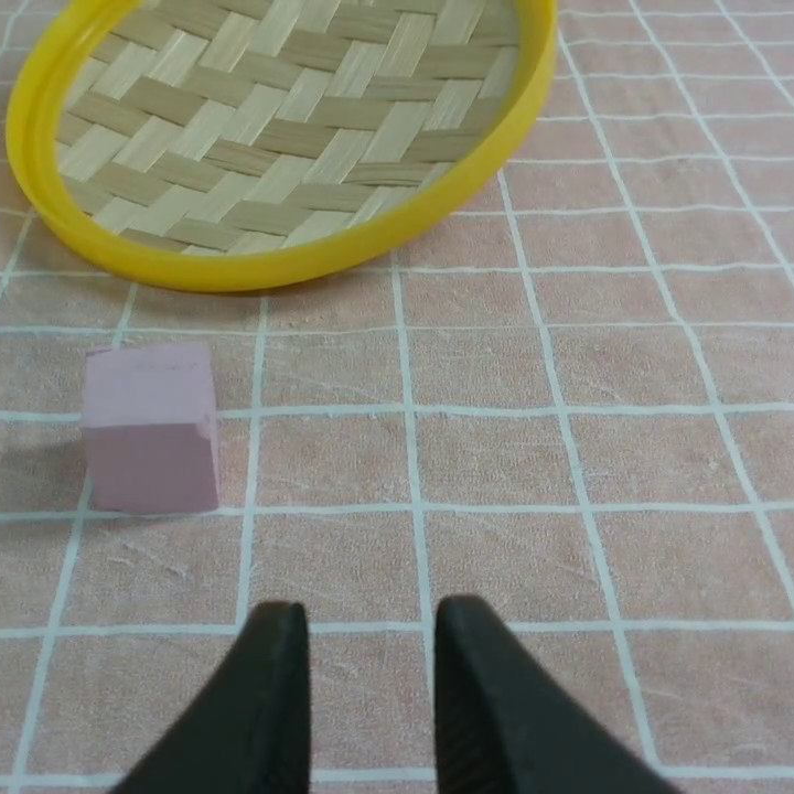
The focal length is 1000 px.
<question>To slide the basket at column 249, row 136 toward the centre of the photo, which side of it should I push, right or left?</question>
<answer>Left.</answer>
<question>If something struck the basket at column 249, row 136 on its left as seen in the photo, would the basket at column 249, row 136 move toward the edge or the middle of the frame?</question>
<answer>The middle.</answer>
